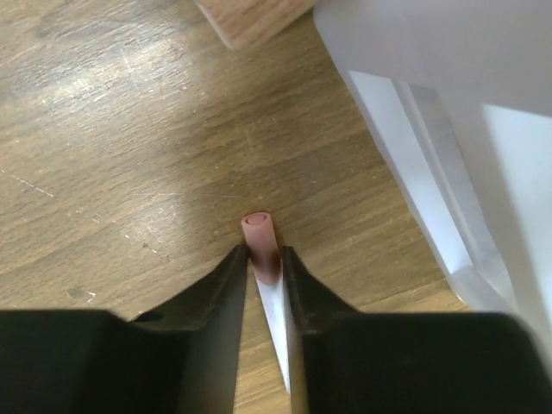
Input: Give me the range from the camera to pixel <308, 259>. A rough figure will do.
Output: ~16 centimetres
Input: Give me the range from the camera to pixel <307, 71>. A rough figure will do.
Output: ~12 centimetres
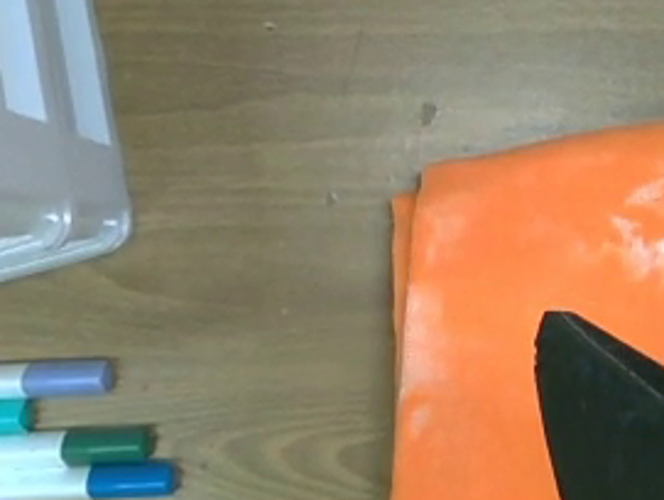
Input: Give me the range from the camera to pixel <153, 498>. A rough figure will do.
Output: ~36 centimetres
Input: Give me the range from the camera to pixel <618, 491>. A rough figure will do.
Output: ~11 centimetres
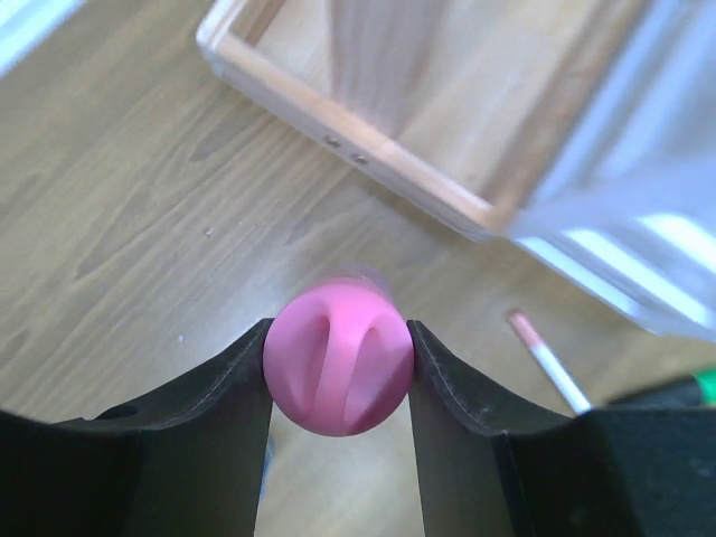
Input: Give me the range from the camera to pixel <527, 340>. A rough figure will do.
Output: ~34 centimetres
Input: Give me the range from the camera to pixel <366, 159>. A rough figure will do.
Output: ~30 centimetres
